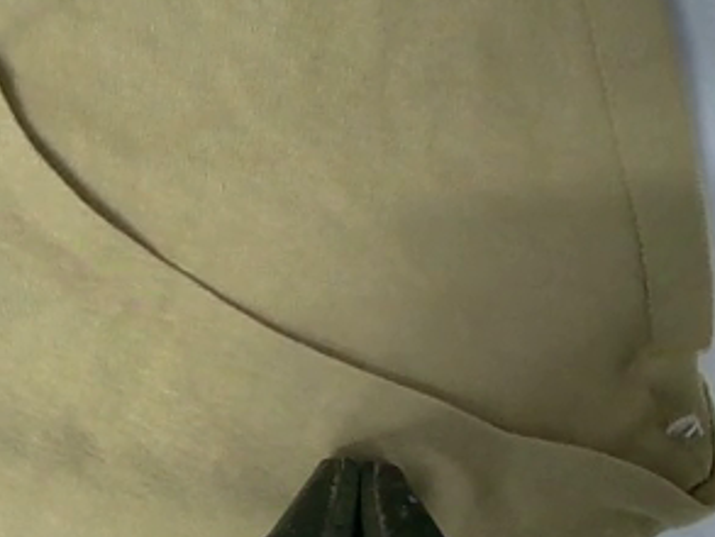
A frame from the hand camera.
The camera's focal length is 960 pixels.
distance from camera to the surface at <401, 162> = 13.4 cm
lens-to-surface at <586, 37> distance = 12.6 cm
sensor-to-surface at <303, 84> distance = 13.3 cm
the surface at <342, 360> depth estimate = 14.3 cm
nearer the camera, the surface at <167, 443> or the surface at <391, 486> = The surface at <391, 486>
